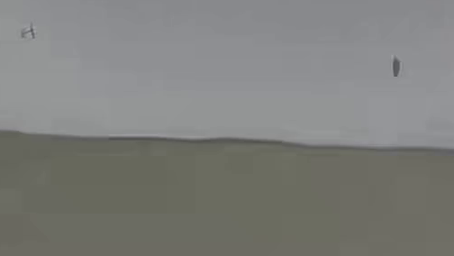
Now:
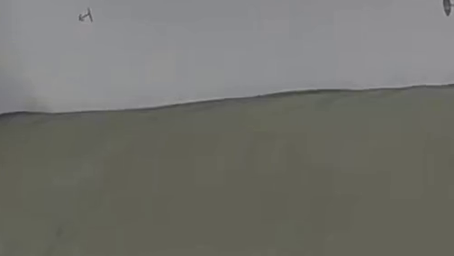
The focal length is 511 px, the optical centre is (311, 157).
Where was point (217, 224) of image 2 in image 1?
out of view
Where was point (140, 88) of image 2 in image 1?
[74, 115]
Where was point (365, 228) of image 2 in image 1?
out of view
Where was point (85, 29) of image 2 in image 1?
[26, 45]
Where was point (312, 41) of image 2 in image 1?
[256, 87]
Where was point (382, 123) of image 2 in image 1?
[320, 180]
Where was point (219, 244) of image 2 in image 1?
out of view
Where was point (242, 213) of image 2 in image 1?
out of view
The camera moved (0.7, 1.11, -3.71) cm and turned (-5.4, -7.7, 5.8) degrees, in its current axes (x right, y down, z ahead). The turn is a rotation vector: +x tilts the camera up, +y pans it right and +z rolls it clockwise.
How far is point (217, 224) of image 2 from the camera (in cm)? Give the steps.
Match in image 1: out of view, so can't triangulate
Estimated depth ≈ 67.4 cm
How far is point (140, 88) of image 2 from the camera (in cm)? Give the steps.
Match in image 1: (74, 115)
Lens distortion: too large to triangulate
Estimated depth ≈ 138.5 cm
